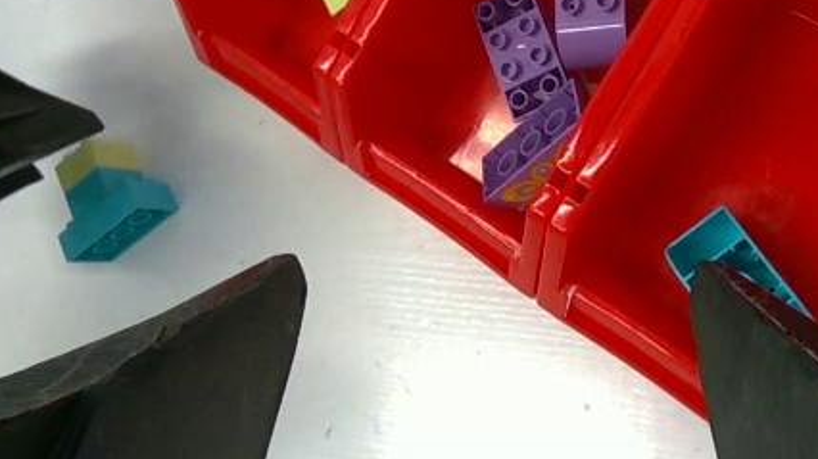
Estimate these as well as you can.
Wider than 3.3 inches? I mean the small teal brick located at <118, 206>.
No

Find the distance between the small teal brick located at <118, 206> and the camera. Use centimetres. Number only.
43.7

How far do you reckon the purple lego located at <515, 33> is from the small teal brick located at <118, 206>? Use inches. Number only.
10.2

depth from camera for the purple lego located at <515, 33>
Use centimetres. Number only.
36.3

